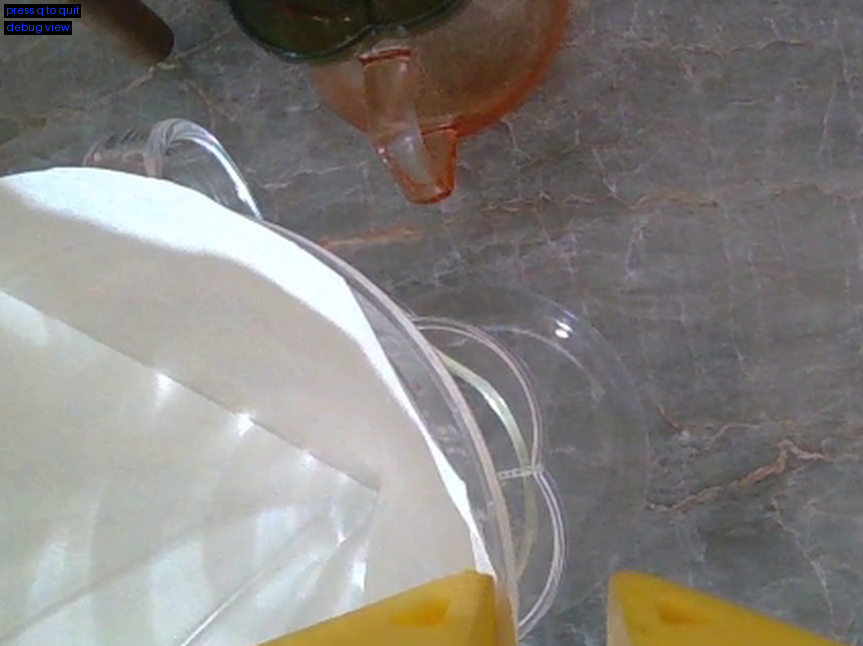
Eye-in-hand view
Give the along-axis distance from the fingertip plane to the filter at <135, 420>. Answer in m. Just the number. 0.046
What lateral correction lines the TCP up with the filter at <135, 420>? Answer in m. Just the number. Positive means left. 0.071
